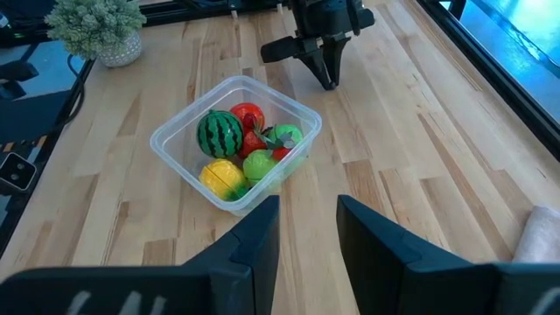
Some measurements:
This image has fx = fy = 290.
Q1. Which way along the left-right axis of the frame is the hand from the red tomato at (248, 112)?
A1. right

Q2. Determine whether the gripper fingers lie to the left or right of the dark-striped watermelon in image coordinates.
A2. right

